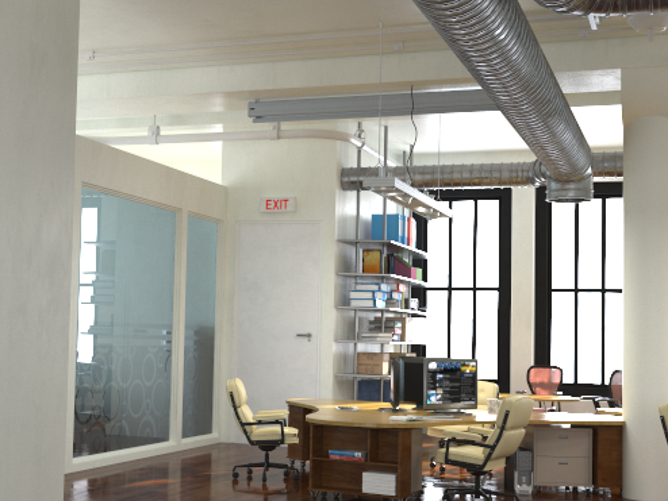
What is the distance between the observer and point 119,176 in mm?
13213

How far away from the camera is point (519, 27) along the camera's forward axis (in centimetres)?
805

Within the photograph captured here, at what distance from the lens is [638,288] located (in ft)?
40.1

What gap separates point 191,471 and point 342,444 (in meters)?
2.24

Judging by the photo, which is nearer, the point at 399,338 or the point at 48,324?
the point at 48,324

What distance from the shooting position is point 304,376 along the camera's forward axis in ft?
52.8

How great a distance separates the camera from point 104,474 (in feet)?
39.5

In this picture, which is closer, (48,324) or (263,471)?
(48,324)

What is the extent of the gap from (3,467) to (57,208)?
6.43ft

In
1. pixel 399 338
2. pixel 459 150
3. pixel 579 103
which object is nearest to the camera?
pixel 579 103

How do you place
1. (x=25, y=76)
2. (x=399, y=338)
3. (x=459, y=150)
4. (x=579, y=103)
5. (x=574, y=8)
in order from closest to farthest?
(x=574, y=8) → (x=25, y=76) → (x=579, y=103) → (x=399, y=338) → (x=459, y=150)

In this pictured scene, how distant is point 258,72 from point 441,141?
18.9 feet

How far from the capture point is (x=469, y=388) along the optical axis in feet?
41.1

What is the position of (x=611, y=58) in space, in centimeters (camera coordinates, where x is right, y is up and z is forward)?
(263, 185, 1214)

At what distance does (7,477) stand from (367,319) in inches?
400

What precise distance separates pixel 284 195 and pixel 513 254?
4.49 metres

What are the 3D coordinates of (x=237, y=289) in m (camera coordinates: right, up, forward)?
(-1.33, -0.54, 16.42)

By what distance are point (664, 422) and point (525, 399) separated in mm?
1125

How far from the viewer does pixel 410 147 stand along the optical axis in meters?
18.7

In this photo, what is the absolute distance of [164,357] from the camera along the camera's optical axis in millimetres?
14606

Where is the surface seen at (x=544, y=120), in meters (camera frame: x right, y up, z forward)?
(1.75, 1.10, 10.62)

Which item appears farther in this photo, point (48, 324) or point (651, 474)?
point (651, 474)

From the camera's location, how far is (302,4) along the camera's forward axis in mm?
10829
